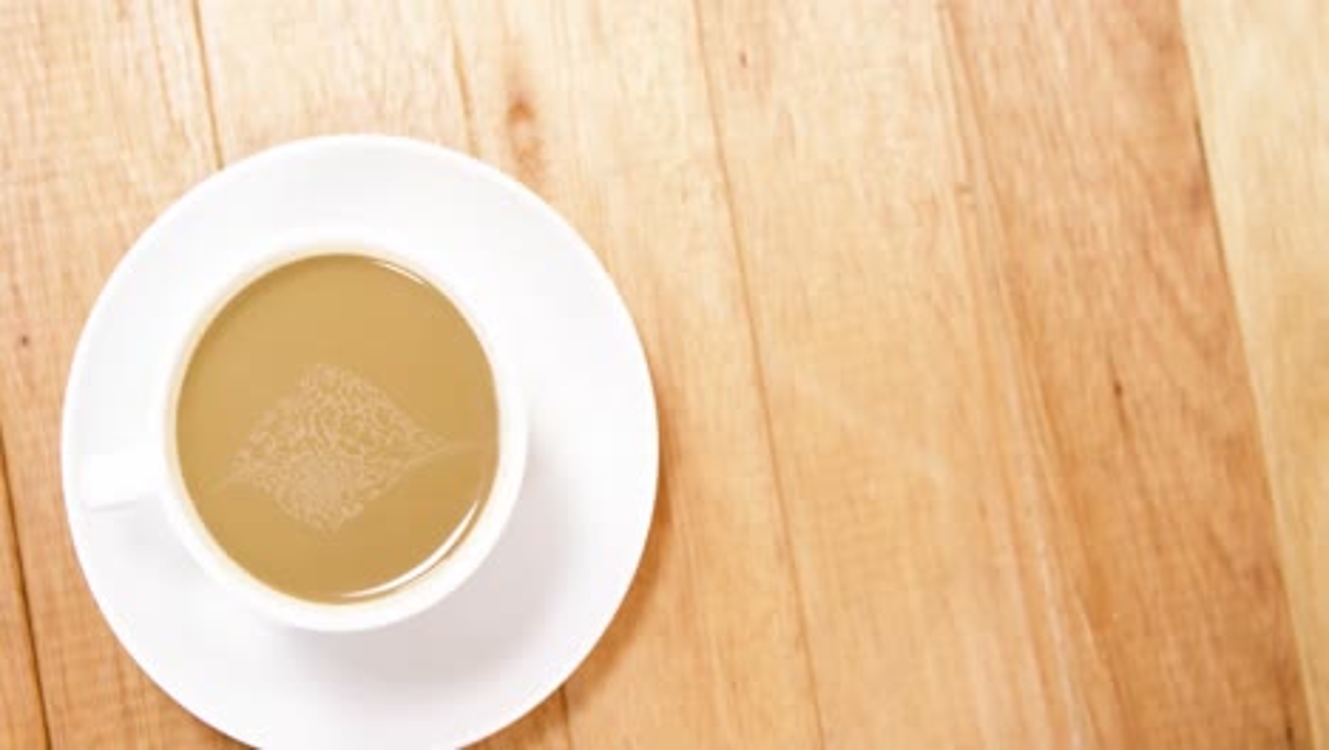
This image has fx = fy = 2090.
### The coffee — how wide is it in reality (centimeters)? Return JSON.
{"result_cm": 8}

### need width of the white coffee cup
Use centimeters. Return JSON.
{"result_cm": 10}

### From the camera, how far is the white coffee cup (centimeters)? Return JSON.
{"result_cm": 50}

